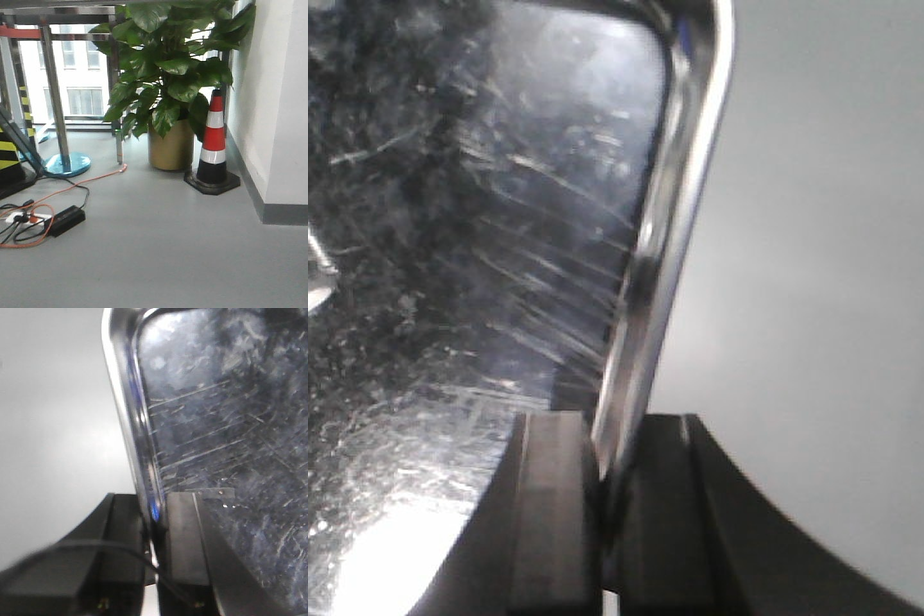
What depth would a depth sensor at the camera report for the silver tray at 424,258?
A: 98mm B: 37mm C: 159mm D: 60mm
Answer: C
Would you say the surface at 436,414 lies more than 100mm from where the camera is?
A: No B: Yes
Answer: B
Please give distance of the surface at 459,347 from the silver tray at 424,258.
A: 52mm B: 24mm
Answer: B
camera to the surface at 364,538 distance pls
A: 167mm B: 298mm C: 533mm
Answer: A
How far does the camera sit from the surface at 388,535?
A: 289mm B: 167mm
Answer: B
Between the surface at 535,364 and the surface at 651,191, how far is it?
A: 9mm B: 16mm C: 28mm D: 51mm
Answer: D
